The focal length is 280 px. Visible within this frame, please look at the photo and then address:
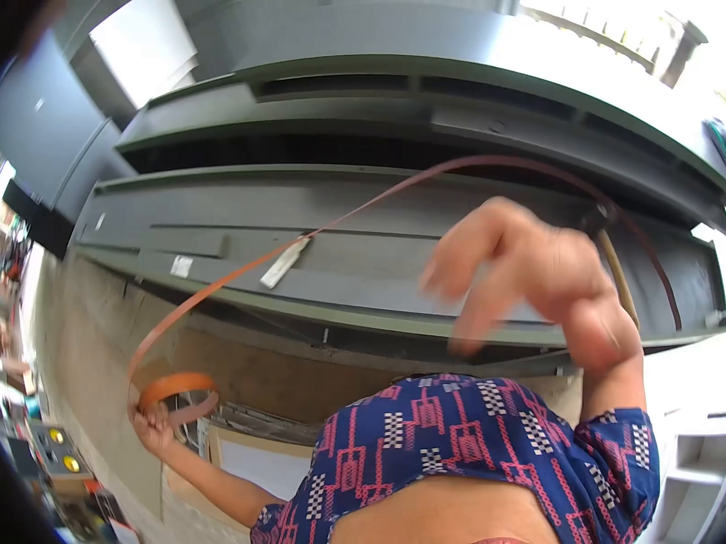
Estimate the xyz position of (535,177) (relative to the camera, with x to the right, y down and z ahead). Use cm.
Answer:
(30.0, -16.6, 40.1)

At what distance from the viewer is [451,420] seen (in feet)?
0.758

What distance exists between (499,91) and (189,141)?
112.1cm

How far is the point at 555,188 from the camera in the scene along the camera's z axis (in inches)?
15.82

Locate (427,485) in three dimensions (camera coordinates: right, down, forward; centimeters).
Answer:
(4.6, 17.1, 17.0)

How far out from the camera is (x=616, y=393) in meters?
0.169

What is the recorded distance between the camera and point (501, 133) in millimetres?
351

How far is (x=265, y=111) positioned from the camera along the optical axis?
1.962 ft

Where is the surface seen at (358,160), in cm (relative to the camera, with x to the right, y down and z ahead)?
(-1.4, -28.6, 67.7)

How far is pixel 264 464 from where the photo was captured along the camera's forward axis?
785 mm

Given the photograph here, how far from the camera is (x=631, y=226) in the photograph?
37.5 centimetres

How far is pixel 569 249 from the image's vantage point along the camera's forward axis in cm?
9.7

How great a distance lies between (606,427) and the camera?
145 mm
